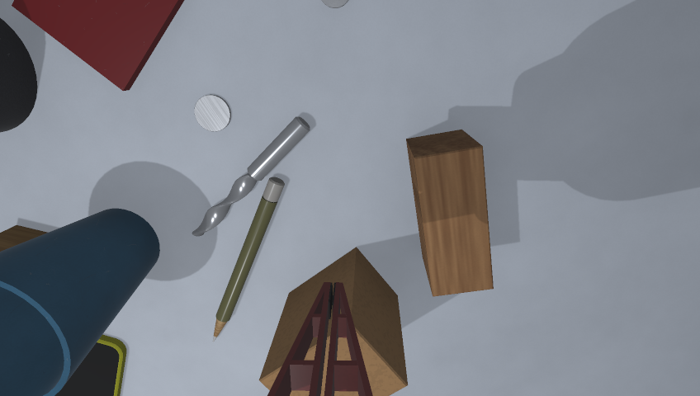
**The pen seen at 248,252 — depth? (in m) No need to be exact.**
0.27 metres

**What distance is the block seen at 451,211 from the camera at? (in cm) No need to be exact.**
21 centimetres

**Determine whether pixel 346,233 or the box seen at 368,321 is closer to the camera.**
The box seen at 368,321

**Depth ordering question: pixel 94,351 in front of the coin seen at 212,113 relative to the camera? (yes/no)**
No

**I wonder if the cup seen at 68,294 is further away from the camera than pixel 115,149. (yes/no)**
No

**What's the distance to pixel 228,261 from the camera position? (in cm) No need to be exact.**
28 centimetres

